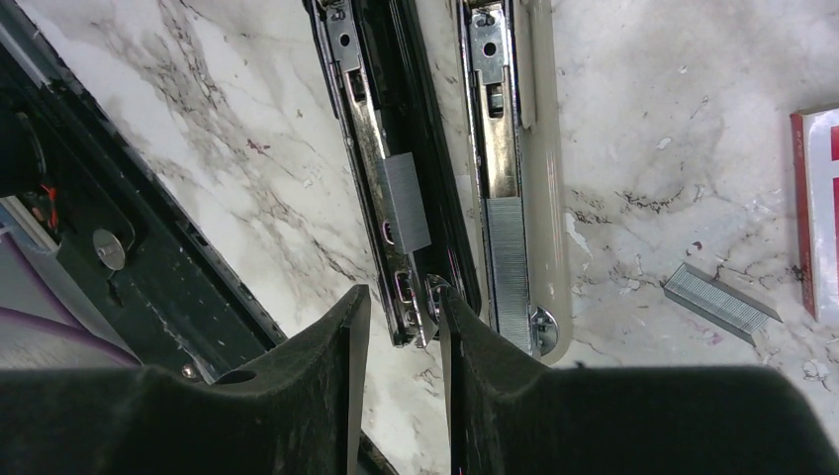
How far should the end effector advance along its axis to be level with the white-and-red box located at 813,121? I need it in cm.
2.3
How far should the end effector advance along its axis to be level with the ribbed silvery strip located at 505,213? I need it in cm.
2.2
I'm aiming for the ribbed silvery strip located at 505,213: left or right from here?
right
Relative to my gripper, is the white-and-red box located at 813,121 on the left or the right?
right
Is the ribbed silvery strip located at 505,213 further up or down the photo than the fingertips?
up
